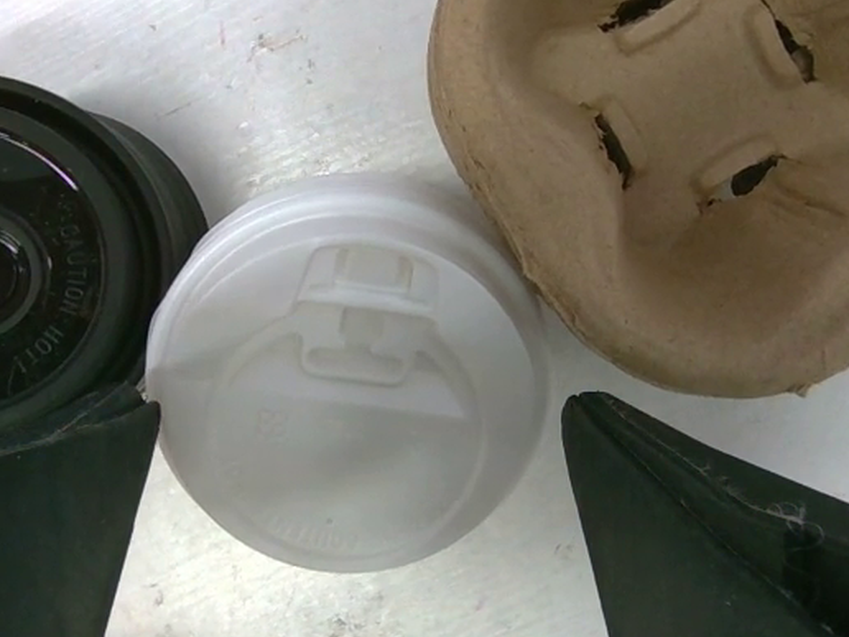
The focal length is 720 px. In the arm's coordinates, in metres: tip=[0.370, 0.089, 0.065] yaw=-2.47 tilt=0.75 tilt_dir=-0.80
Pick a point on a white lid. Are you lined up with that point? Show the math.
White lid: at (347, 377)
Where the gripper would land if it went straight down: (355, 401)
Error right in the picture ≈ -0.001 m
Error up in the picture ≈ 0.006 m
Picture right, in the arm's axes = (cos(yaw), sin(yaw)) = (cos(-2.47), sin(-2.47)) = (-0.783, -0.622)
Picture up, in the arm's axes = (-sin(yaw), cos(yaw)) = (0.622, -0.783)
Move = error right × picture right + error up × picture up = -0.001 × (-0.783, -0.622) + 0.006 × (0.622, -0.783) = (0.005, -0.004) m
Goal = tip + move = (0.370, 0.089) + (0.005, -0.004) = (0.375, 0.085) m
Length of the move = √(0.005² + (-0.004)²) = 0.006 m
Lined up (within 0.02 m)? 0.006 < 0.02, so yes
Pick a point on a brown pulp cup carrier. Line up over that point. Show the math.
Brown pulp cup carrier: at (756, 101)
Where the gripper would land if it went straight down: (355, 401)
Error right in the picture ≈ 0.088 m
Error up in the picture ≈ 0.064 m
Picture right, in the arm's axes = (cos(yaw), sin(yaw)) = (cos(-2.47), sin(-2.47)) = (-0.783, -0.622)
Picture up, in the arm's axes = (-sin(yaw), cos(yaw)) = (0.622, -0.783)
Move = error right × picture right + error up × picture up = 0.088 × (-0.783, -0.622) + 0.064 × (0.622, -0.783) = (-0.029, -0.105) m
Goal = tip + move = (0.370, 0.089) + (-0.029, -0.105) = (0.341, -0.016) m
Length of the move = √((-0.029)² + (-0.105)²) = 0.109 m
Already lined up (within 0.02 m)? 0.109 ≥ 0.02, so no
